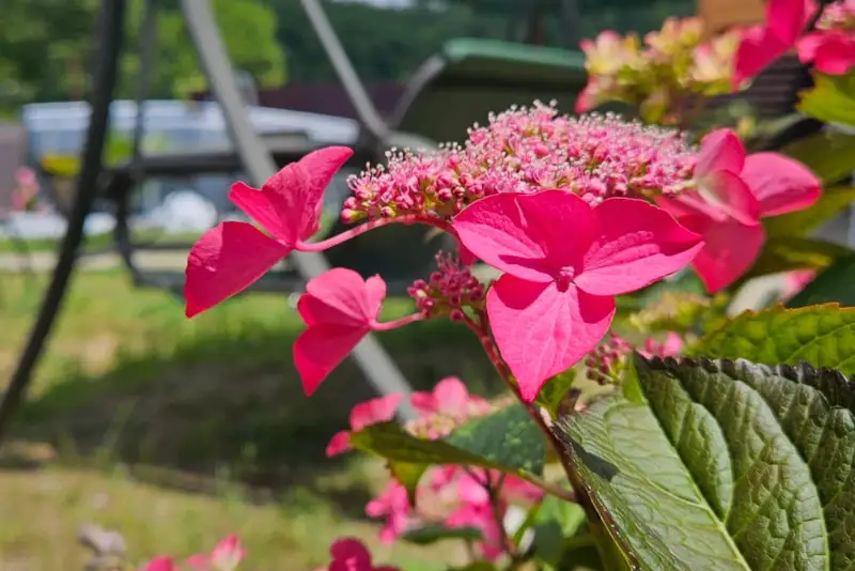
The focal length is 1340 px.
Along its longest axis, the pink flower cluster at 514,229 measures 12 cm.
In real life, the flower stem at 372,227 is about 3 cm long.
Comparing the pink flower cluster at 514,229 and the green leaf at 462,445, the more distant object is the green leaf.
